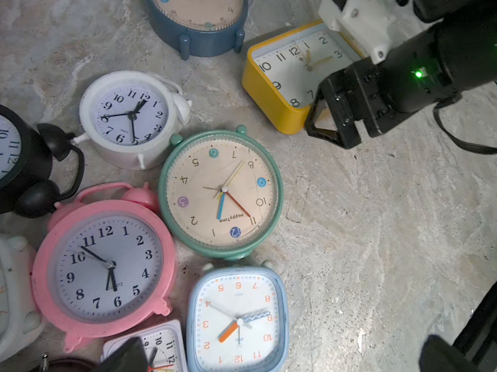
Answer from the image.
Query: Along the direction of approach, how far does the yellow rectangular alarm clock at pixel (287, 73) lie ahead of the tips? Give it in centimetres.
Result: 28.7
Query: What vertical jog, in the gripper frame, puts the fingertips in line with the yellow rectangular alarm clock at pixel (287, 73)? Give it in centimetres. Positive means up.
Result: +4.5
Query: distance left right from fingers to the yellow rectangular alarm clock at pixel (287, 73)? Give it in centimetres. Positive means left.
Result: -0.4
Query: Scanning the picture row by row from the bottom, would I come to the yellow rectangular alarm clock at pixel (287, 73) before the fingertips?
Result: no
